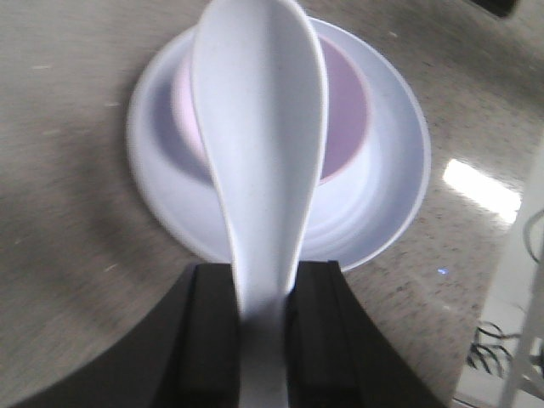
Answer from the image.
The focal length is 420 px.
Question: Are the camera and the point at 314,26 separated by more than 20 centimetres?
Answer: Yes.

